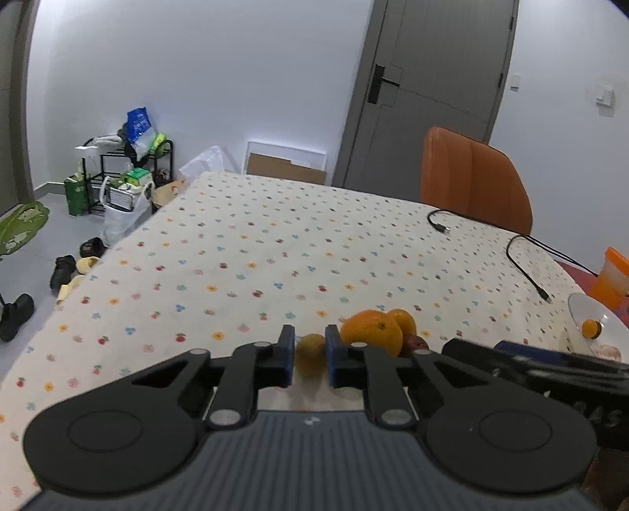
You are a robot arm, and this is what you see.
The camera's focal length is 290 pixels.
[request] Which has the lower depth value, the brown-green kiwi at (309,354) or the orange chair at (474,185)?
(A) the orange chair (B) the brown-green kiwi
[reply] B
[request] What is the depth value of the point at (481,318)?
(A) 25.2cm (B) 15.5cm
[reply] A
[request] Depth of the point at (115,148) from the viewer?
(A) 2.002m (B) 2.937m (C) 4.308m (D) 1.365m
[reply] D
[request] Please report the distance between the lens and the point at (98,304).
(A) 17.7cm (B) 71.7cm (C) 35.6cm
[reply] A
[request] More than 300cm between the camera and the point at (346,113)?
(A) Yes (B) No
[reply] B
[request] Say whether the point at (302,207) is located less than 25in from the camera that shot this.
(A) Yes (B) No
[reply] A
